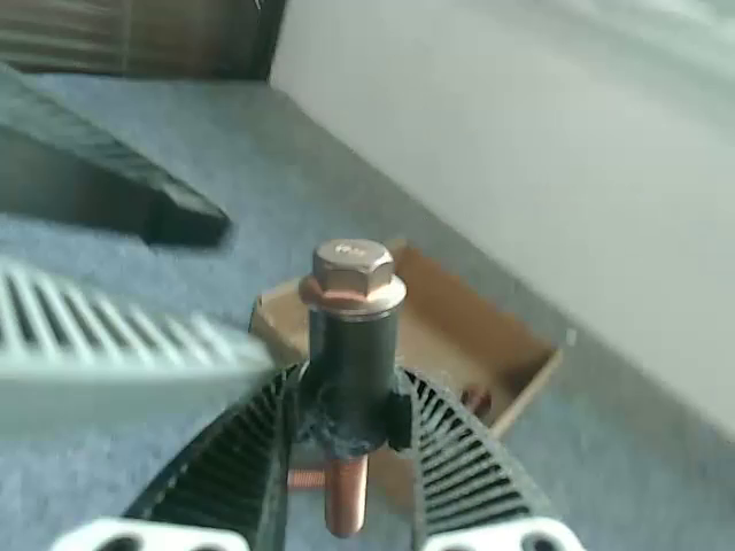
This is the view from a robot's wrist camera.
<question>How far is the copper bolt located at (353,277) away from point (111,405)? Measure in cm.</question>
<answer>4.0</answer>
<question>Which of the copper bolt located at (353,277) and point (650,28) is at the front, depth-wise?</question>
<answer>copper bolt located at (353,277)</answer>
<question>Which is nearest the camera out of the dark sleeve located at (350,380) and point (647,341)?</question>
<answer>dark sleeve located at (350,380)</answer>
<question>Using depth, how far is point (647,341) from the dark sleeve located at (350,380)? Measure in cm.</question>
<answer>42.6</answer>
